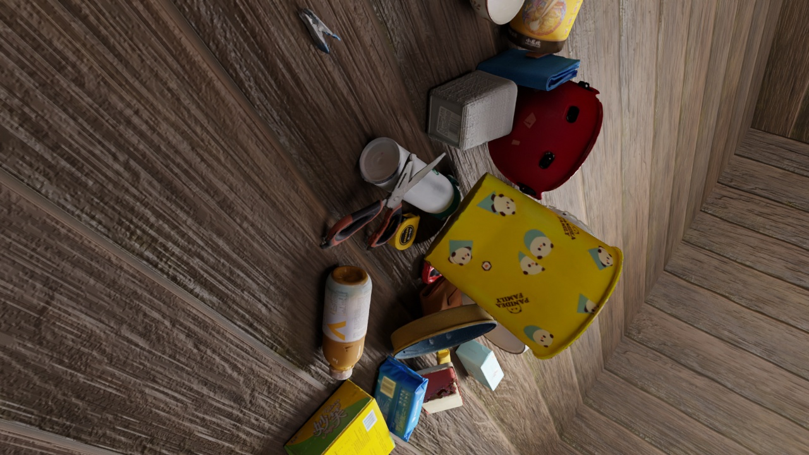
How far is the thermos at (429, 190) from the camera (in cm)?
88.1
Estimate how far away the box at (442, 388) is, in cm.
118.6
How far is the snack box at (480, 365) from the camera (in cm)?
138.6
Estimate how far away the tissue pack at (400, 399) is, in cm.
110.2
